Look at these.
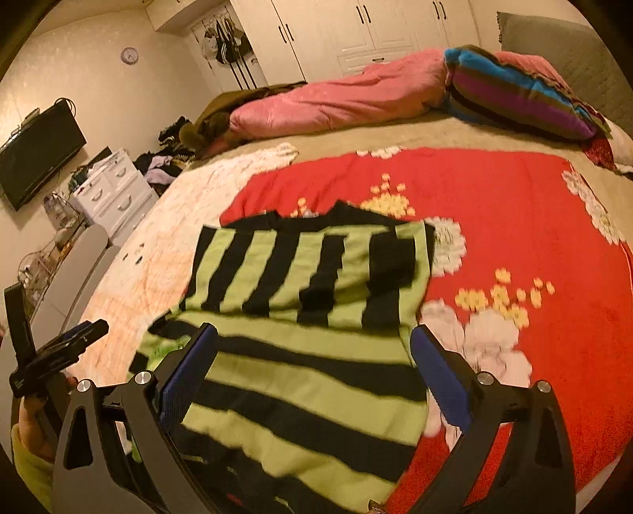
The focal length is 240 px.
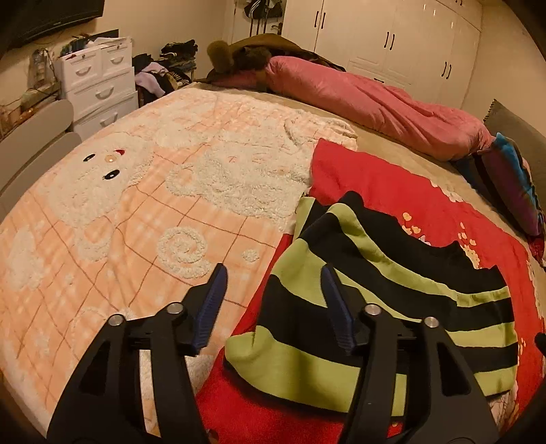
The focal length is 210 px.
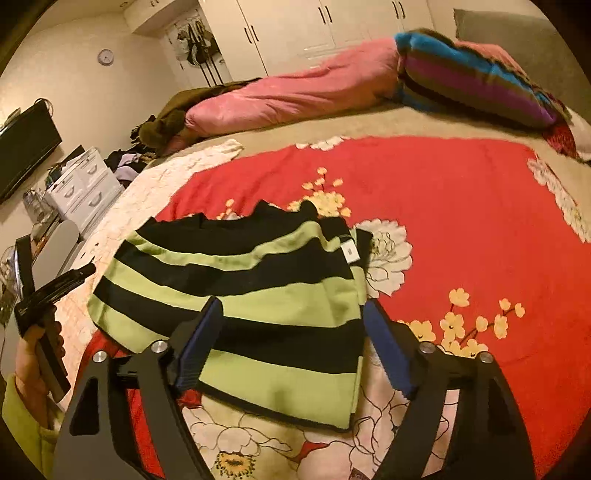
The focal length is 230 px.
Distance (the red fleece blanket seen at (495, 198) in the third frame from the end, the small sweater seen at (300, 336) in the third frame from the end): 39.1 centimeters.
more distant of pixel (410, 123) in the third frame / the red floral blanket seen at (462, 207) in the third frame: Pixel (410, 123) in the third frame.
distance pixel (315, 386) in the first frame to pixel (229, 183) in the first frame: 66.5 centimeters.
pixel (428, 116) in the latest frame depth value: 49.2 centimeters.
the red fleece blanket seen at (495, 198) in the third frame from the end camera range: 32.8 centimeters.
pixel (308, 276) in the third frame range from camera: 20.2 centimeters.
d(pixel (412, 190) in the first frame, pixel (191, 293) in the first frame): 44.0 centimeters.
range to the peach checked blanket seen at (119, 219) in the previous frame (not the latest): 23.1 centimeters.
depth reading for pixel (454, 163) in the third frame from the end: 41.8 centimeters.
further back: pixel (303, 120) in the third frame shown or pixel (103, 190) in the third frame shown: Pixel (103, 190) in the third frame shown.
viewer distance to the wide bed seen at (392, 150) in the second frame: 54.0 centimeters.
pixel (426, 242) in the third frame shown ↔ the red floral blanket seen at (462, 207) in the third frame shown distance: 8.7 centimeters.
